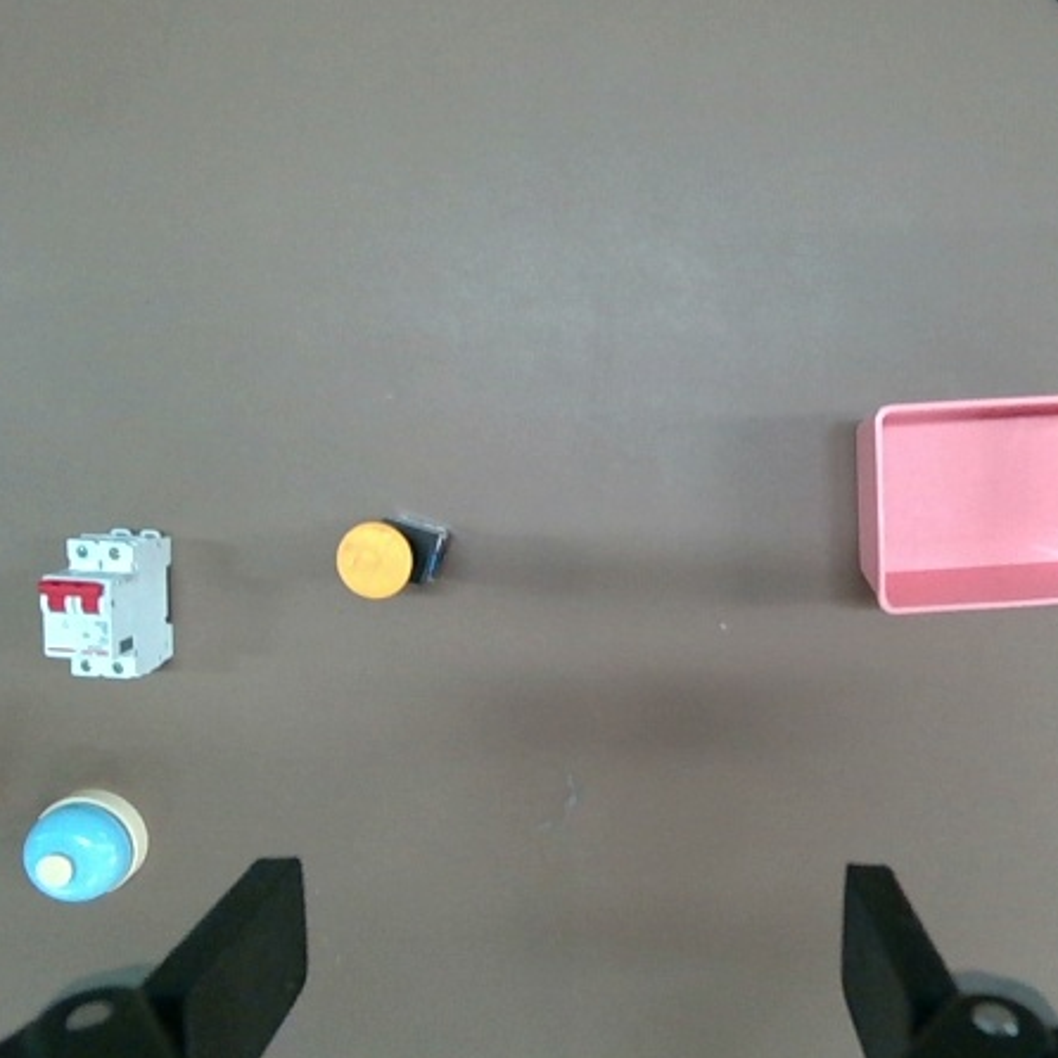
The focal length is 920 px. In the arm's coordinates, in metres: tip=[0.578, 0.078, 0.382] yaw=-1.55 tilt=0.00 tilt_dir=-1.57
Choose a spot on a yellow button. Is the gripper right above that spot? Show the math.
Yellow button: at (371, 551)
Going straight down, the gripper lands at: (616, 579)
Error right in the picture: about -0.121 m
Error up in the picture: about 0.028 m
Picture right, in the arm's axes = (cos(yaw), sin(yaw)) = (cos(-1.55), sin(-1.55)) = (0.021, -1.000)
Picture up, in the arm's axes = (-sin(yaw), cos(yaw)) = (1.000, 0.021)
Move = error right * picture right + error up * picture up = -0.121 * (0.021, -1.000) + 0.028 * (1.000, 0.021) = (0.025, 0.122) m
Target = tip + move = (0.578, 0.078) + (0.025, 0.122) = (0.603, 0.200) m
Length of the move = sqrt(0.025^2 + 0.122^2) = 0.125 m
Lined up (within 0.02 m)? 0.125 >= 0.02, so no
